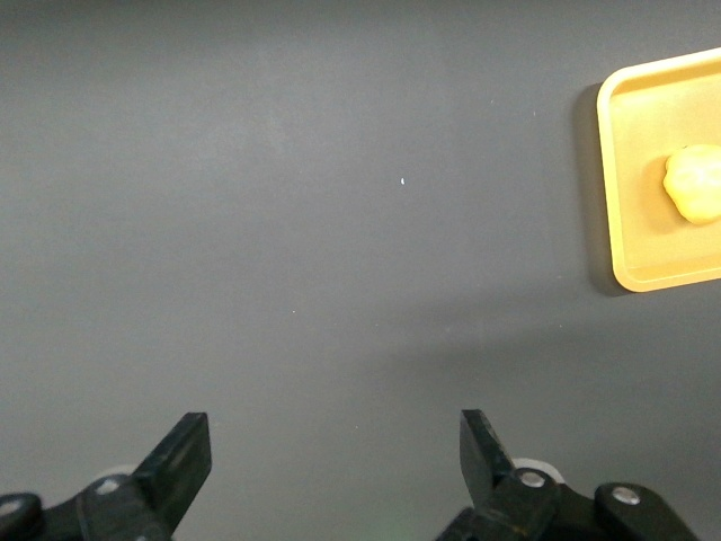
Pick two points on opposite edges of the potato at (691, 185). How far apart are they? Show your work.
Physical size ~ 8.7 cm
Edge pixels: (691, 145), (691, 222)
Apparent size = 222 - 145 = 77 px
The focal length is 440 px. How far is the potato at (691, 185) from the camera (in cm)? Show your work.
Depth = focal length * physical size / apparent size = 440 * 8.7 / 77 = 49.7 cm
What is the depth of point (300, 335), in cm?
58.0
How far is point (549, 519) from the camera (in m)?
0.093
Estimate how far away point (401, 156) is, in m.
0.538
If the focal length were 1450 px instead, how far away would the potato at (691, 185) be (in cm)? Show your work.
Depth = focal length * physical size / apparent size = 1450 * 8.7 / 77 = 163.8 cm
